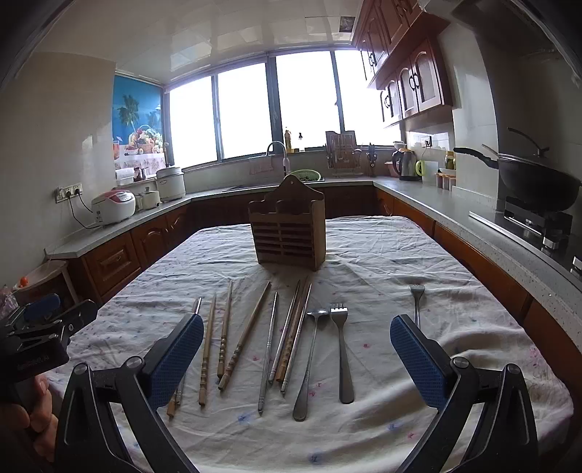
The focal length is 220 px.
distance from the spoon at column 309, row 360 to the bench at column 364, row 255? Give it in centimeters. Leave out the unit.
Answer:
31.1
Find the real distance, not the image one, between the holder at column 287, row 227 and the fork at column 342, row 349. Give it in centimeters. Leave out the unit.
Answer:
26.5
Verify: width of the holder > 10 cm? Answer yes or no.
Answer:
yes
Depth of the bench from the viewer? Give it in centimeters. Leave out the unit.
Answer:
49.2
